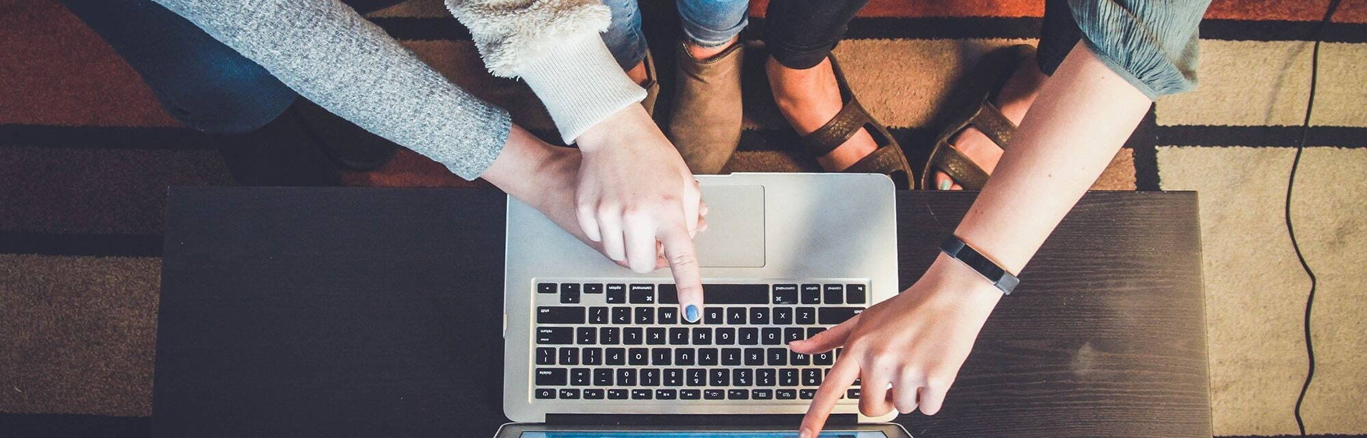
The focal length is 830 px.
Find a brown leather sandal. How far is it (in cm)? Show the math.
Pixel: (976, 118)
Edge pixels: (934, 187), (1013, 45)
Apparent size = sqrt((1013 - 934)^2 + (187 - 45)^2) = 162 px
Physical size: about 19.7 cm
Depth = focal length * physical size / apparent size = 830 * 19.7 / 162 = 100.9 cm
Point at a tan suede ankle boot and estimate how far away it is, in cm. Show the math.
Pixel: (707, 108)
Edge pixels: (700, 172), (712, 56)
Apparent size = sqrt((712 - 700)^2 + (172 - 56)^2) = 117 px
Physical size: about 13.7 cm
Depth = focal length * physical size / apparent size = 830 * 13.7 / 117 = 97.2 cm
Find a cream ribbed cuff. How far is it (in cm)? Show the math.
Pixel: (579, 83)
Edge pixels: (517, 68), (640, 100)
Apparent size = sqrt((640 - 517)^2 + (100 - 68)^2) = 127 px
Physical size: about 9.3 cm
Depth = focal length * physical size / apparent size = 830 * 9.3 / 127 = 60.8 cm
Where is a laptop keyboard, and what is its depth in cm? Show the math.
Pixel: (681, 349)
Edge pixels: (536, 346), (861, 311)
Apparent size = sqrt((861 - 536)^2 + (346 - 311)^2) = 327 px
Physical size: about 26.0 cm
Depth = focal length * physical size / apparent size = 830 * 26.0 / 327 = 66.0 cm
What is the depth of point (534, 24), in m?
0.592
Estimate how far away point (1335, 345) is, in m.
1.062
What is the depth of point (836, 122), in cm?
99.5
